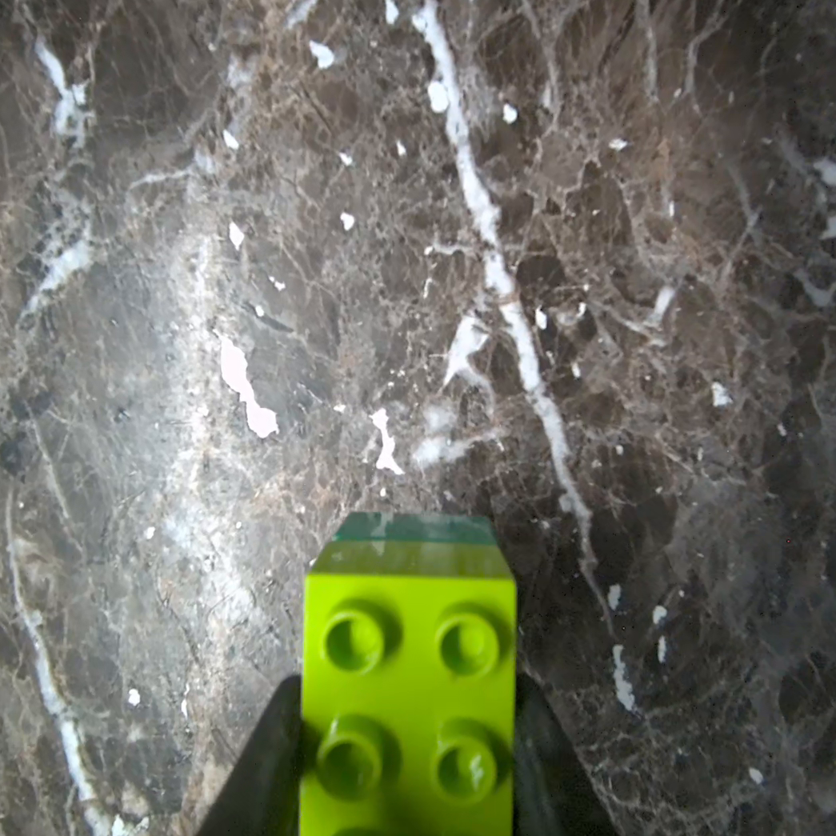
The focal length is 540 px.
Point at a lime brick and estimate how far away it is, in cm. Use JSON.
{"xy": [410, 584], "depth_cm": 7.9}
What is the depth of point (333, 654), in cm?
7.6
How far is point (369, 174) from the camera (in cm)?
15.5
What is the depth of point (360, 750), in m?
0.08
